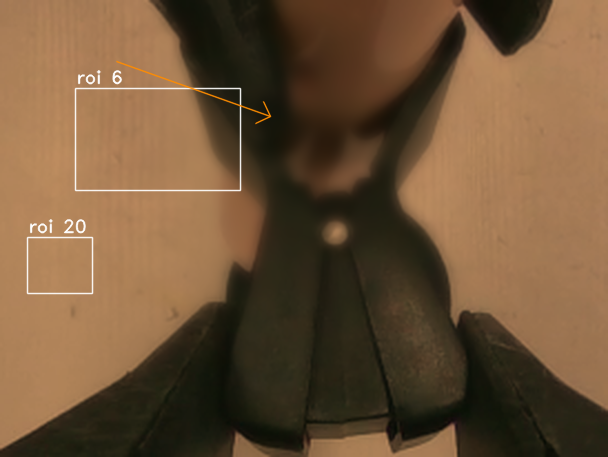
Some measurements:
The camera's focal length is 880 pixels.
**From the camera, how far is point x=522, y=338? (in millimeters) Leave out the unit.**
428

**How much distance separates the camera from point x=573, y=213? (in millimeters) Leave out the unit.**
431

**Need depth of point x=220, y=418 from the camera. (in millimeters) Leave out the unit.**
125

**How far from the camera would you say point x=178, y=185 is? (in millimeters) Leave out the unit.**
443

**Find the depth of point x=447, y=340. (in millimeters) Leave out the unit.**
126

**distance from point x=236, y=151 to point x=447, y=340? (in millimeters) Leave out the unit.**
45

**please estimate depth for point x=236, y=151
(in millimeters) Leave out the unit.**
142

